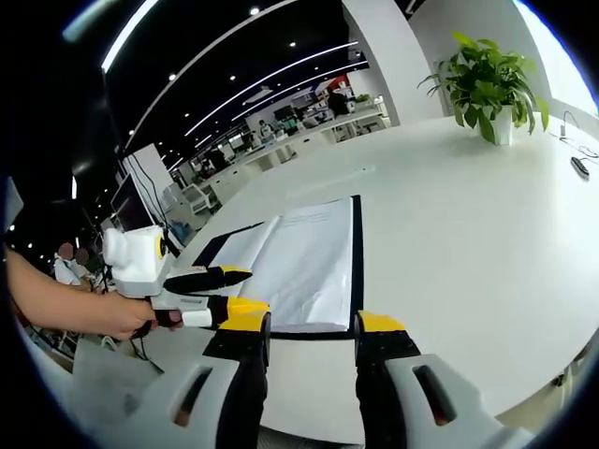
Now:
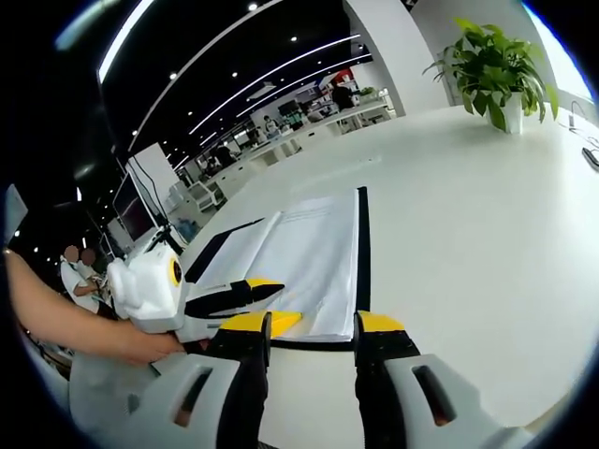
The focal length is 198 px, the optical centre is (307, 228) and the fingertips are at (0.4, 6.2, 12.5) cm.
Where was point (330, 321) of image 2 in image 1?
[326, 311]
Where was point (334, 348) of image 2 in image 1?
[330, 336]
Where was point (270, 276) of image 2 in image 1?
[270, 277]
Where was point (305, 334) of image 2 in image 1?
[302, 322]
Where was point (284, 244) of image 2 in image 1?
[283, 247]
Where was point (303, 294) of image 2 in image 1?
[301, 289]
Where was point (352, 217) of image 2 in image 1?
[347, 223]
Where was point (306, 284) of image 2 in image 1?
[303, 281]
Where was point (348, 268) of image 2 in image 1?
[343, 269]
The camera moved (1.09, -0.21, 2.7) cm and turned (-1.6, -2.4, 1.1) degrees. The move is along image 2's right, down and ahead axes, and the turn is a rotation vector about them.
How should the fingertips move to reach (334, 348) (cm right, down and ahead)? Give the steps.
Same point in image 1: (330, 336)
Lens distortion: too large to triangulate
Estimated depth ~ 16.4 cm
Right of the camera ~ 2.6 cm
Down from the camera ~ 11.5 cm
Offset = (right, down, depth) - fingertips = (2.6, 11.5, 16.4) - (0.4, 6.2, 12.5) = (2.2, 5.3, 3.9) cm
If I closed now, would that point be between the fingertips? no
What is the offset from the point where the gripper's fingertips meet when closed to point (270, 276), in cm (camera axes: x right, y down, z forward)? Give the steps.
Same point in image 1: (270, 277)
Lens distortion: small
Without the rotation = (270, 277) rotated by (1.6, 2.4, -1.1) degrees = (280, 271)
Disparity in x = 280 - 270 = 10 px
Pixels from centre = 280 - 307 = -27 px
Depth = (focal length * move right - pixels from centre * move ahead) / disparity = (198 * 1.09 - (-27) * 2.7) / 10 = (215.82 - (-72.9)) / 10 = 288.72 / 10 = 28.9 cm
Right of the camera ~ -5.5 cm
Down from the camera ~ 7.2 cm
Offset = (right, down, depth) - fingertips = (-5.5, 7.2, 28.9) - (0.4, 6.2, 12.5) = (-5.9, 1.0, 16.4) cm
If I closed now, would that point be between the fingertips? no
